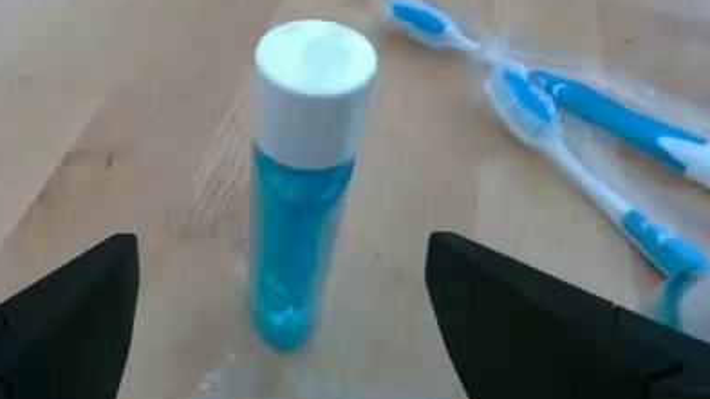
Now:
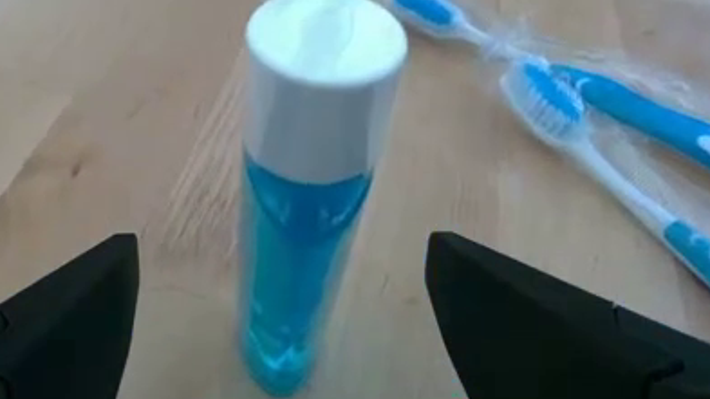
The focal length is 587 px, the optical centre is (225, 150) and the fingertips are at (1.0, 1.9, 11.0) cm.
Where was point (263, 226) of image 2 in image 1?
[269, 209]
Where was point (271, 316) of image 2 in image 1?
[275, 279]
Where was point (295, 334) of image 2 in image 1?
[293, 295]
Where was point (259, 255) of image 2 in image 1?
[266, 234]
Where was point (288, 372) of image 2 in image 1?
[289, 328]
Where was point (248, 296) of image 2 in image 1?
[257, 268]
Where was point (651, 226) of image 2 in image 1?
[611, 215]
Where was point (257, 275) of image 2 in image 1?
[265, 250]
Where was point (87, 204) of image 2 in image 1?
[120, 192]
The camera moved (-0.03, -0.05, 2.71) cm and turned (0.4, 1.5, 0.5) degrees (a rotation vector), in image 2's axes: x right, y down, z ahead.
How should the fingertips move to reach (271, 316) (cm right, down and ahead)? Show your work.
In image 1: (275, 279)
Lens distortion: small
Without the rotation = (275, 279) rotated by (-0.4, -1.5, -0.5) degrees = (261, 283)
Parallax in y = 283 − 316 = -33 px
Pixels from centre = 283 − 150 = 133 px
Depth = (focal length × move down − pixels from centre × move ahead) / parallax = (587 × (-0.05) − 133 × 2.71) / (-33) = (-29.35 − 360.43) / (-33) = -389.78 / (-33) = 11.8 cm
Right of the camera = (x − centre x) × depth / focal length = (271 − 225) × 11.8 / 587 = 0.9 cm
Down from the camera = (y − centre y) × depth / focal length = (316 − 150) × 11.8 / 587 = 3.3 cm
From the fingertips = (right, down, depth) − fingertips = (0.9, 3.3, 11.8) − (1.0, 1.9, 11.0) = (-0.1, 1.4, 0.8) cm
Between the fingers? maybe
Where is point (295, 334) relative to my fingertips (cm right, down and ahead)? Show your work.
In image 1: (293, 295)
Lens distortion: small
Without the rotation = (293, 295) rotated by (-0.4, -1.5, -0.5) degrees = (279, 298)
Parallax in y = 298 − 334 = -36 px
Pixels from centre = 298 − 150 = 148 px
Depth = (focal length × move down − pixels from centre × move ahead) / parallax = (587 × (-0.05) − 148 × 2.71) / (-36) = (-29.35 − 401.08) / (-36) = -430.43 / (-36) = 12.0 cm
Right of the camera = (x − centre x) × depth / focal length = (295 − 225) × 12.0 / 587 = 1.4 cm
Down from the camera = (y − centre y) × depth / focal length = (334 − 150) × 12.0 / 587 = 3.8 cm
From the fingertips = (right, down, depth) − fingertips = (1.4, 3.8, 12.0) − (1.0, 1.9, 11.0) = (0.4, 1.9, 1.0) cm
Between the fingers? no
